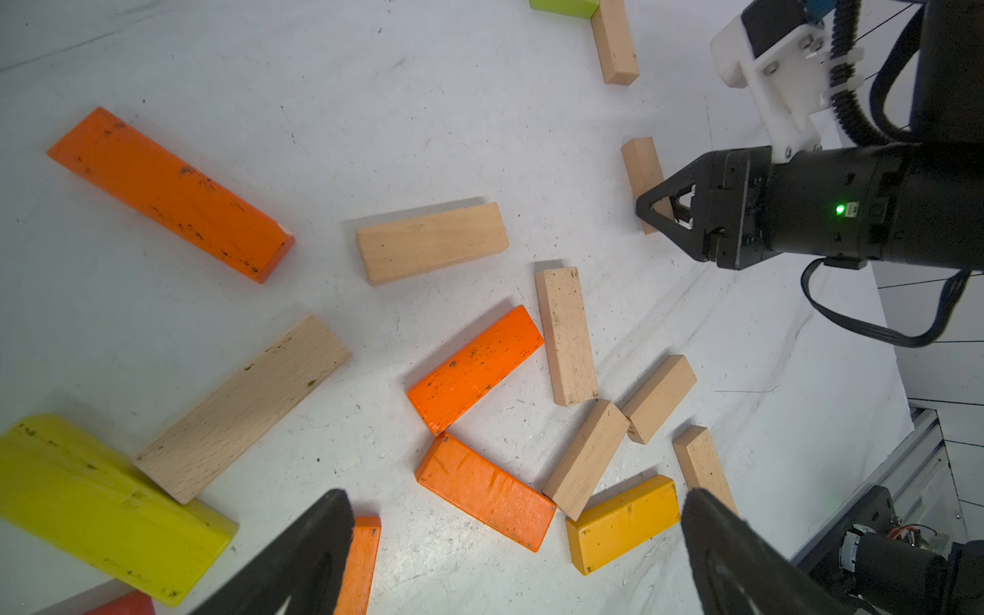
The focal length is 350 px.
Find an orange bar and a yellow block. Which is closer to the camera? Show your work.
Orange bar: pixel (459, 383), depth ≈ 20.5 cm
Yellow block: pixel (623, 521), depth ≈ 23.9 cm
Depths: 20.5 < 23.9
Answer: orange bar
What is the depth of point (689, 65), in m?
0.348
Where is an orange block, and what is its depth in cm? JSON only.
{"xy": [104, 150], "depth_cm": 15.1}
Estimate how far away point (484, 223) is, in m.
0.222
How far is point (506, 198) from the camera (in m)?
0.247
